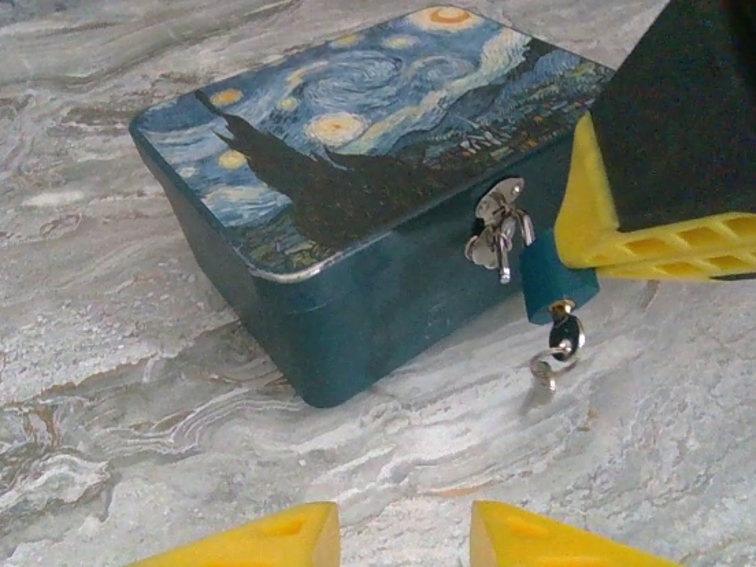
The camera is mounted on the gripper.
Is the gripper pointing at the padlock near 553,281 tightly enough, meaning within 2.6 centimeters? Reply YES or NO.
NO.

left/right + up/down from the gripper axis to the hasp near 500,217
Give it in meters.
Right: 0.033 meters; up: 0.026 meters.

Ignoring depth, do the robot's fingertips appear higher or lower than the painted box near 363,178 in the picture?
Lower.

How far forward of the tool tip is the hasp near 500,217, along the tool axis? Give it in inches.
4.6 inches.

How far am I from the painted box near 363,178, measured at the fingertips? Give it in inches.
4.9 inches.

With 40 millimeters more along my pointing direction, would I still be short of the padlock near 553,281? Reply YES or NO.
YES.

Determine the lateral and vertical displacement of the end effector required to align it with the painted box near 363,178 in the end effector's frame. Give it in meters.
Left: 0.014 meters; up: 0.039 meters.

